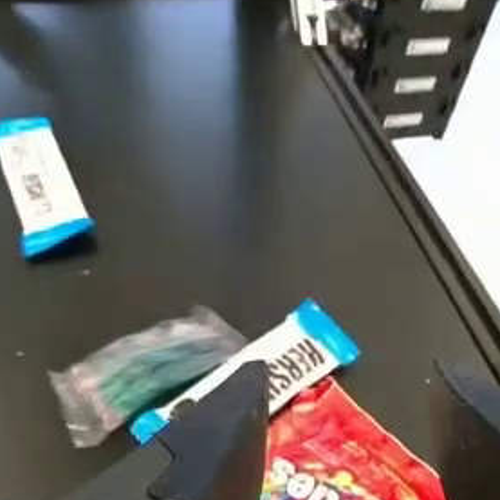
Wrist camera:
**Before the grasp: does the grey-green wrapper at (x=141, y=365) fit within a 5 cm grip aperture?**
yes

**I'd like the real length of the grey-green wrapper at (x=141, y=365), please. Reply in plain English.**
The longest visible dimension of the grey-green wrapper at (x=141, y=365) is 7.5 cm.

